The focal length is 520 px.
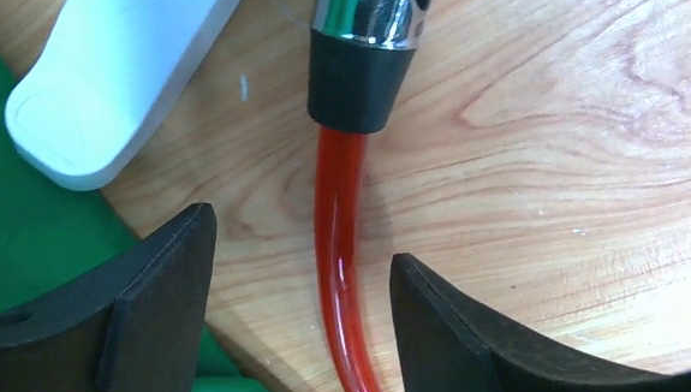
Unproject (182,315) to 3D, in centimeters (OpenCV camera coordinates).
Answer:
(-3.7, 2.7, 11.5)

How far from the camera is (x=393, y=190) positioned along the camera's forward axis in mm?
149

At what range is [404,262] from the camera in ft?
0.429

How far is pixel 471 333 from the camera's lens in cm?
8.7

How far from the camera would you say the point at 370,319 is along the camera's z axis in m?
0.175

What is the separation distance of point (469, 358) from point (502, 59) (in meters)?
0.080

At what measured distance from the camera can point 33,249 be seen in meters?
0.136

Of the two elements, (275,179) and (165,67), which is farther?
(275,179)

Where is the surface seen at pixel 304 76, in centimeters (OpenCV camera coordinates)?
(-1.1, -3.1, 13.4)

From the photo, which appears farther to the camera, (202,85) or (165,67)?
(202,85)

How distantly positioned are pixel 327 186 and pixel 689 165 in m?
0.092

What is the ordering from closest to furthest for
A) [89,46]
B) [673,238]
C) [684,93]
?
[89,46]
[684,93]
[673,238]

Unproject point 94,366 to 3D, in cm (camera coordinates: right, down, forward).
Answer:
(-3.5, 2.4, 6.9)

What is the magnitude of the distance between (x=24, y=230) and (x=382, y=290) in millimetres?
107

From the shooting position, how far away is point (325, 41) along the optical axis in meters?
0.093

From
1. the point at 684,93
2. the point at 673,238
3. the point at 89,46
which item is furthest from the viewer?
the point at 673,238

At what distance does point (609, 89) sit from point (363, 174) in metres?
0.063

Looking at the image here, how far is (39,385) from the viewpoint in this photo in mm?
53

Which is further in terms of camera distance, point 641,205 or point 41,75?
point 641,205

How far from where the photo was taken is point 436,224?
154mm

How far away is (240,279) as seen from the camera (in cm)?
17.1

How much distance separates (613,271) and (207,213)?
0.119 metres

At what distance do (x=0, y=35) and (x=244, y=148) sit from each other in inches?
2.90
